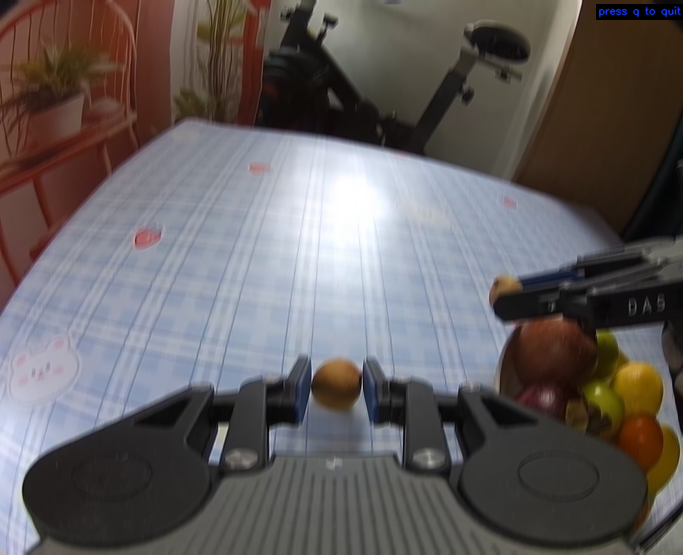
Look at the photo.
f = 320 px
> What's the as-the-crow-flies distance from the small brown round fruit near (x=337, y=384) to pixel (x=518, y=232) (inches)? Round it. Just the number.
13
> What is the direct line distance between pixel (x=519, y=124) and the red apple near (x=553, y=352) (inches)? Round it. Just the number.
39
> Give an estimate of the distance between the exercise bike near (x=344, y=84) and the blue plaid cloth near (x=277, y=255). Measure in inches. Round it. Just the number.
36
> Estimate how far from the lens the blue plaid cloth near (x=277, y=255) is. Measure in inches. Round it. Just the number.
9
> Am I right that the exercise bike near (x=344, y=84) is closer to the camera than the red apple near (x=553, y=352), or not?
No.
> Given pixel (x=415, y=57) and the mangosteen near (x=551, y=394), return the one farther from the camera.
pixel (x=415, y=57)
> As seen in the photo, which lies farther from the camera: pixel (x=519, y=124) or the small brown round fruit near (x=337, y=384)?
pixel (x=519, y=124)
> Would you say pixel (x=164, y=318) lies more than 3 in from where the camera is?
Yes.
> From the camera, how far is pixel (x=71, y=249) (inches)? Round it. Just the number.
8
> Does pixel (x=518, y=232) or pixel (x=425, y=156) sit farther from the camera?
pixel (x=425, y=156)
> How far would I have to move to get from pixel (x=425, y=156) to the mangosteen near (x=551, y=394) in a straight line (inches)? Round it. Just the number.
40
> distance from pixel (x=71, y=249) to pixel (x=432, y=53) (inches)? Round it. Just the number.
48
